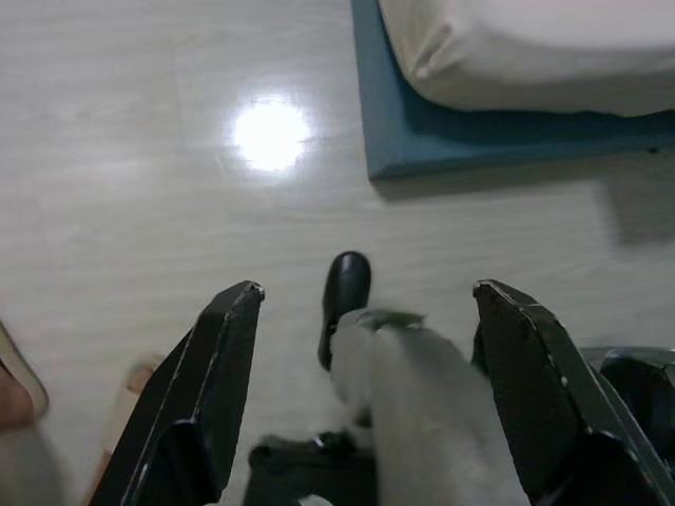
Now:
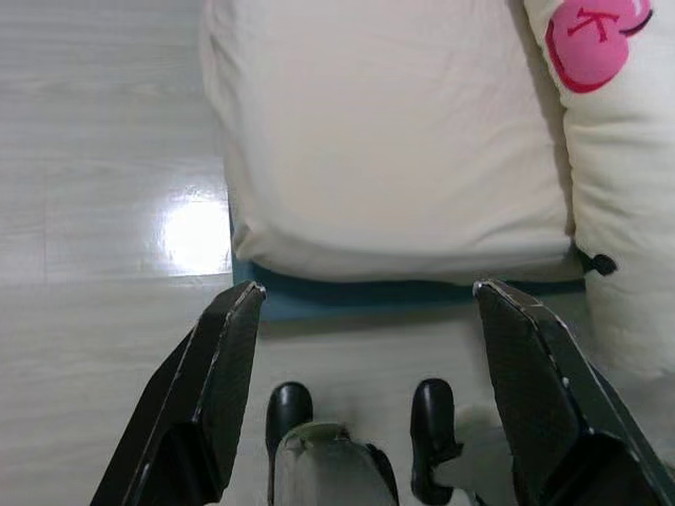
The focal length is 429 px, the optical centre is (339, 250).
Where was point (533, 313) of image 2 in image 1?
on the gripper
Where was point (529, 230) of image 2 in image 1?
out of view
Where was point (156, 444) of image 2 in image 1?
on the gripper
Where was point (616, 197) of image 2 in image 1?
out of view
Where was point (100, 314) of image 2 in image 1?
[239, 179]
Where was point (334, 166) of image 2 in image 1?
out of view
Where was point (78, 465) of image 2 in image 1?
hidden
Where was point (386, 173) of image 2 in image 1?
out of view
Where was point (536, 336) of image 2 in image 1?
on the gripper
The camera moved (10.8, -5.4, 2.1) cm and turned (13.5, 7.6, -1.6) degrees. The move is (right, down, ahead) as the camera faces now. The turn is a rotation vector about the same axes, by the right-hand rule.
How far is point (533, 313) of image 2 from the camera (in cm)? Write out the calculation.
In image 1: it moves with the camera, so can't triangulate
Estimated depth ≈ 8.7 cm
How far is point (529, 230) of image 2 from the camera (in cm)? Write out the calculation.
In image 1: out of view, so can't triangulate
Estimated depth ≈ 36.6 cm
